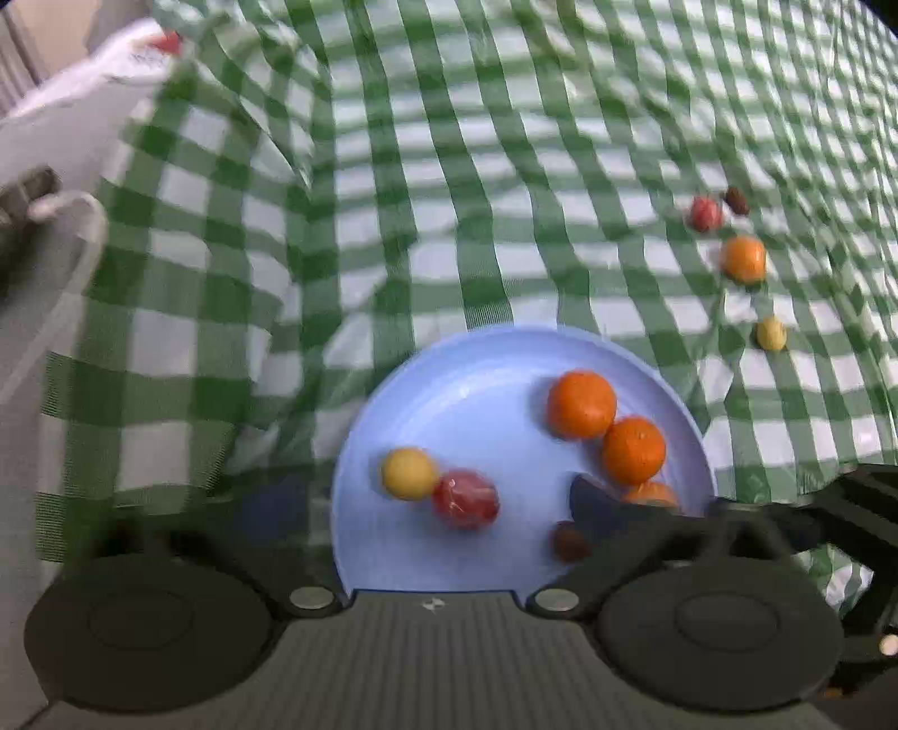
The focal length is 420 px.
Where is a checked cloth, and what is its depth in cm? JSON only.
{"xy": [353, 183], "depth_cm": 31.9}
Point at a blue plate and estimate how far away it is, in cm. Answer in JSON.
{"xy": [469, 401], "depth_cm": 22.7}
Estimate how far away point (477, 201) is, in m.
0.305
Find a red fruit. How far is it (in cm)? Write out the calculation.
Position in the image: (466, 497)
Edges: (439, 481), (495, 519)
Apparent size = √((495 - 439)² + (519 - 481)²) = 68 px
Physical size ≈ 3.2 cm
Distance = focal length · physical size / apparent size = 420 · 3.2 / 68 = 19.8 cm
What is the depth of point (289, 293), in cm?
27.4
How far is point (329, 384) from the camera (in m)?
0.232
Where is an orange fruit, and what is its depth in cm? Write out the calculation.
Position in the image: (581, 396)
Edges: (582, 370), (582, 438)
Apparent size = 438 - 370 = 68 px
Physical size ≈ 3.6 cm
Distance = focal length · physical size / apparent size = 420 · 3.6 / 68 = 22.2 cm
